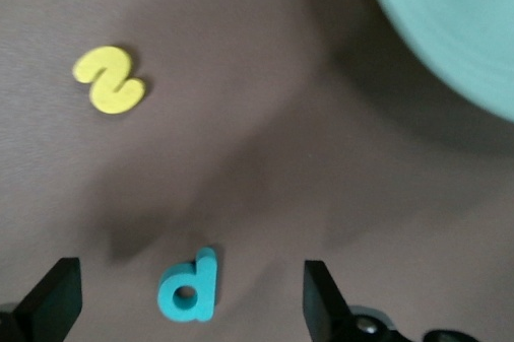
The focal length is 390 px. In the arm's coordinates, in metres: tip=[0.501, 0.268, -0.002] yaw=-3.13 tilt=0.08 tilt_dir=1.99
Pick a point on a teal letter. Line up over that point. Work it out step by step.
Teal letter: pixel (195, 277)
Where the gripper would land: (195, 270)
Error right in the picture ≈ 0.000 m
Error up in the picture ≈ -0.003 m
Picture right, in the arm's axes = (cos(yaw), sin(yaw)) = (cos(-3.13), sin(-3.13)) = (-1.000, -0.012)
Picture up, in the arm's axes = (-sin(yaw), cos(yaw)) = (0.012, -1.000)
Move = error right × picture right + error up × picture up = 0.000 × (-1.000, -0.012) + (-0.003) × (0.012, -1.000) = (0.000, 0.003) m
Target = tip + move = (0.501, 0.268) + (0.000, 0.003) = (0.501, 0.271) m
Distance to move = √(0.000² + 0.003²) = 0.003 m
Already lined up (within 0.02 m)? 0.003 < 0.02, so yes
